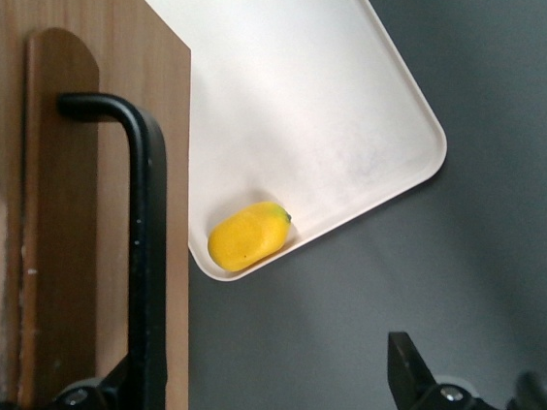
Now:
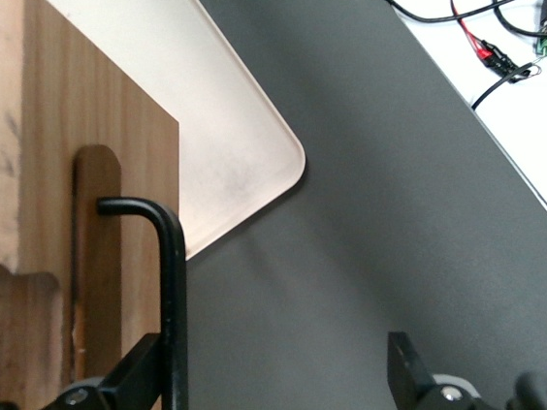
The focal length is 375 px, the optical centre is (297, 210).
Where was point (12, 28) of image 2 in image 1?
out of view
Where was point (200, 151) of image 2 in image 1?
[323, 128]
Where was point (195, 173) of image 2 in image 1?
[315, 152]
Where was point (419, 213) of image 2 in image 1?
out of view
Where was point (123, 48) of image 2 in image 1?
[249, 5]
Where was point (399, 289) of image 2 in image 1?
[537, 312]
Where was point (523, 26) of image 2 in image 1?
out of view
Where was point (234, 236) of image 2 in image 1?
[350, 227]
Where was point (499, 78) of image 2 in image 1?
out of view
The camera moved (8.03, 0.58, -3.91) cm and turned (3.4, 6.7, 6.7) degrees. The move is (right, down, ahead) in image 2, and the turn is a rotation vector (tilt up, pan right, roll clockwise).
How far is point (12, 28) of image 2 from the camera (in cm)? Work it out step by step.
Match in image 1: out of view, so can't triangulate
Estimated depth: about 11.2 cm
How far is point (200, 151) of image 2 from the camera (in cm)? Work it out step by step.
Match in image 1: (323, 128)
Lens distortion: small
With the camera's turn undone = (323, 128) rotated by (-3.4, -6.7, -6.7) degrees = (271, 151)
Parallax in x = 271 - 200 = 71 px
Pixels from centre = 271 - 297 = -26 px
Depth = (focal length * move right - pixels from centre * move ahead) / parallax = (375 * 8.03 - (-26) * (-3.91)) / 71 = (3011.25 - 101.66) / 71 = 2909.59 / 71 = 41.0 cm
